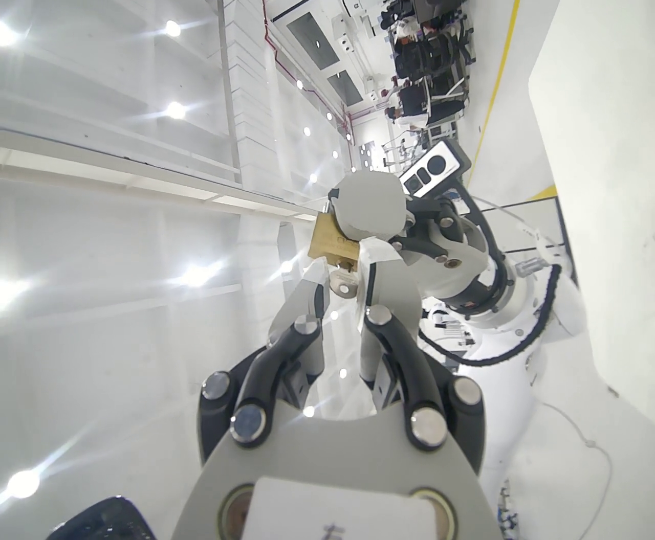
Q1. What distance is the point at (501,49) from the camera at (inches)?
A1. 90

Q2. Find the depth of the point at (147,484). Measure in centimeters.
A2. 240

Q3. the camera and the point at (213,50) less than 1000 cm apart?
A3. yes

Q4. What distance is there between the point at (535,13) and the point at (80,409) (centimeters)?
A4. 504

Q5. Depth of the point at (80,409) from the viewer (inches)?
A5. 83

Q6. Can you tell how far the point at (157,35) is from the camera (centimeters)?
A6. 328

